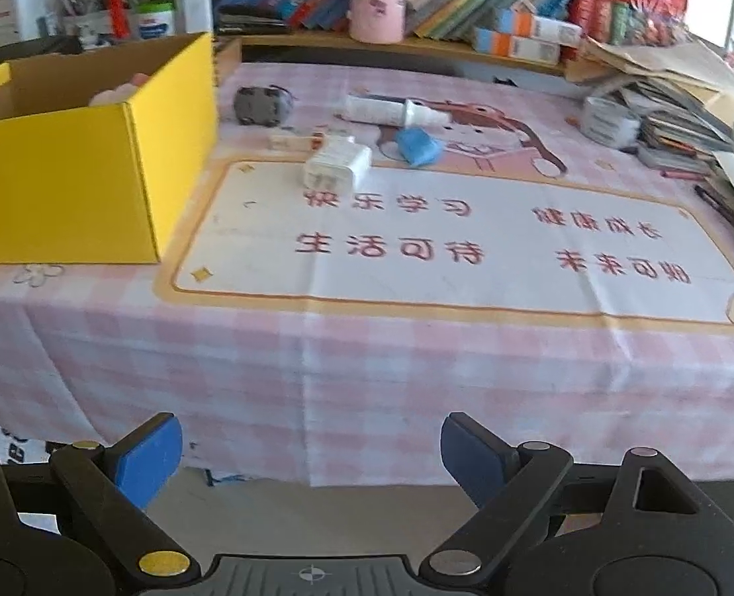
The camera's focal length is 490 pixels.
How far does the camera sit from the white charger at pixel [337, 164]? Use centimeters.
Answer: 38.4 cm
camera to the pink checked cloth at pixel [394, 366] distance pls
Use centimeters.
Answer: 28.7 cm
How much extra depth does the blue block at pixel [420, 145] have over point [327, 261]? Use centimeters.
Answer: 11.3 cm
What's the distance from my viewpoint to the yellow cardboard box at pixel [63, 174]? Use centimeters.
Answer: 25.6 cm
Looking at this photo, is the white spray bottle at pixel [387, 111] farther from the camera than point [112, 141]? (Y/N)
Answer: Y
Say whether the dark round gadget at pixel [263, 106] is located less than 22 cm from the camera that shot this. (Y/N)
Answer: N
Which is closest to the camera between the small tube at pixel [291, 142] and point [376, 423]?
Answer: point [376, 423]
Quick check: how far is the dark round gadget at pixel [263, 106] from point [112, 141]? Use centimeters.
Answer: 26.7 cm
